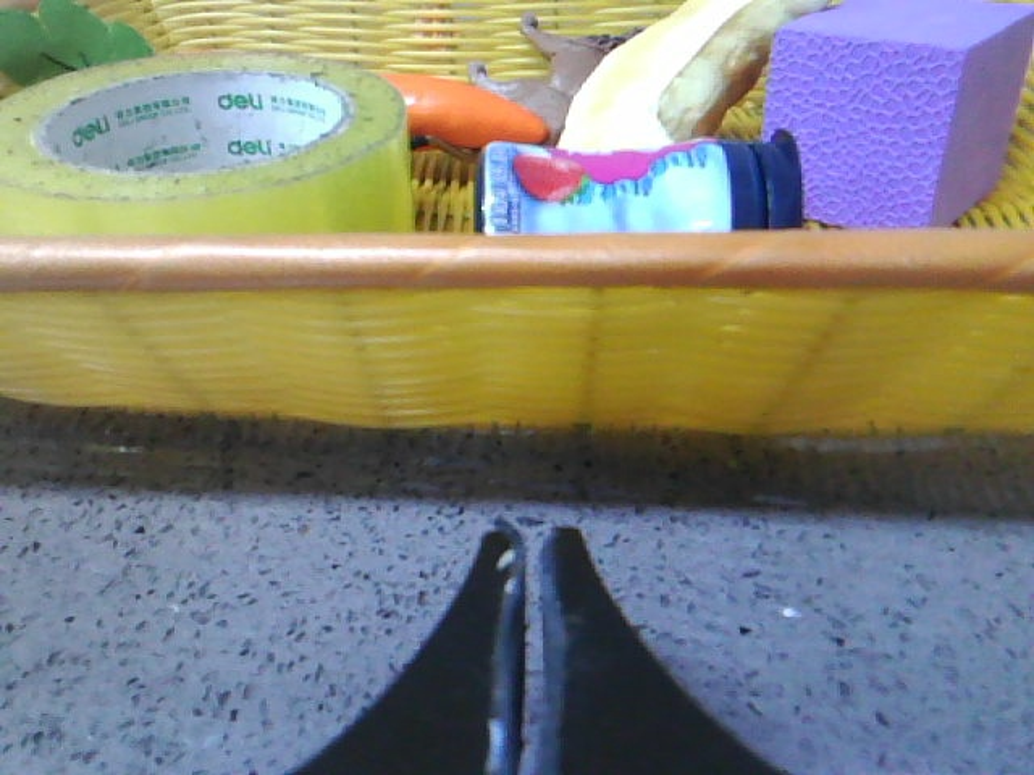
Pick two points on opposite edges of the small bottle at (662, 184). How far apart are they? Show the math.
True size ≈ 8.0 cm
Edge pixels: (478, 192), (800, 179)
Size in the image = √((800 − 478)² + (192 − 179)²) = 322 px
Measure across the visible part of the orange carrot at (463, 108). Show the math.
True size ≈ 2.2 cm
Edge pixels: (455, 145), (469, 85)
Size in the image = √((469 − 455)² + (145 − 85)²) = 62 px
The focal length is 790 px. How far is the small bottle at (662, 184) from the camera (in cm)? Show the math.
Depth = focal length × true size / size in the image = 790 × 8.0 / 322 = 19.6 cm
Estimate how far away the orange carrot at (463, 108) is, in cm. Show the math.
Depth = focal length × true size / size in the image = 790 × 2.2 / 62 = 28.0 cm
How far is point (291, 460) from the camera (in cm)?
19.1
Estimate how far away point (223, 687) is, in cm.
14.6
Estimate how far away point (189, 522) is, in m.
0.18
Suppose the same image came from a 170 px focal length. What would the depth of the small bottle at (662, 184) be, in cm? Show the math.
Depth = focal length × true size / size in the image = 170 × 8.0 / 322 = 4.2 cm
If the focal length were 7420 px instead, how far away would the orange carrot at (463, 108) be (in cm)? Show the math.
Depth = focal length × true size / size in the image = 7420 × 2.2 / 62 = 263.3 cm
